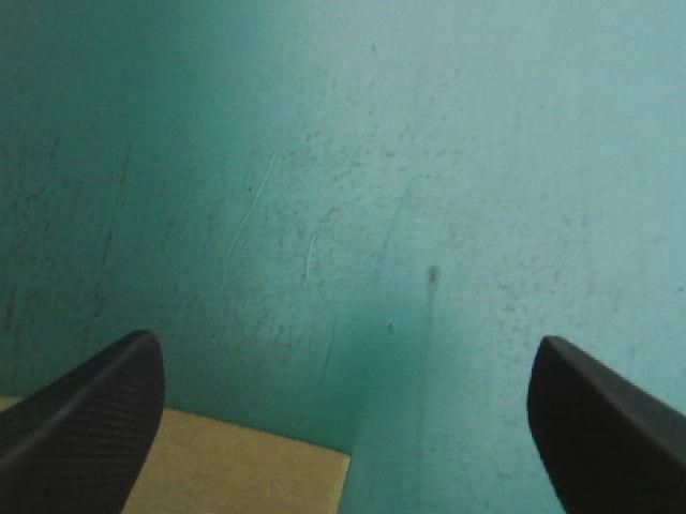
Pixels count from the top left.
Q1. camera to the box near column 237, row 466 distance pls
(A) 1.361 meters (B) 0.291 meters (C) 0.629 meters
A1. (B)

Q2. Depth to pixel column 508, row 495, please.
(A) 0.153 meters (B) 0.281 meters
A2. (B)

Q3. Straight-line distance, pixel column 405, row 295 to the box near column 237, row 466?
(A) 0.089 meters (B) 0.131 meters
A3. (B)

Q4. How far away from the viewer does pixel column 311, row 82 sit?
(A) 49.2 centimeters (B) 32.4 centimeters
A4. (B)

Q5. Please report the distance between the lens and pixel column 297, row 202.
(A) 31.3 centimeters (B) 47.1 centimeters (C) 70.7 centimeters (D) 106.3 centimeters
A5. (A)

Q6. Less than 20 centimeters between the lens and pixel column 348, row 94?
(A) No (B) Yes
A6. (A)

